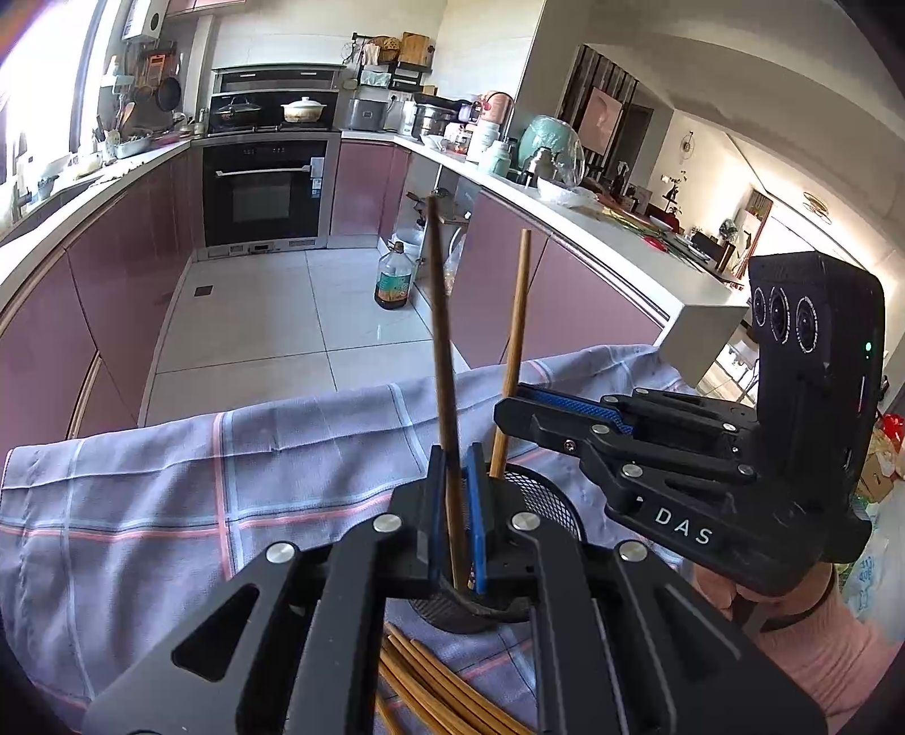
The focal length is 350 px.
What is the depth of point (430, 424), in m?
0.316
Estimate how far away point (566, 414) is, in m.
0.141
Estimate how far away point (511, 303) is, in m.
1.079
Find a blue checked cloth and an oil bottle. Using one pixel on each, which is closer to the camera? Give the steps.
Blue checked cloth: pixel (169, 481), depth ≈ 19.2 cm
Oil bottle: pixel (394, 277), depth ≈ 164.1 cm
Compare the depths: 19.2 < 164.1
Answer: blue checked cloth
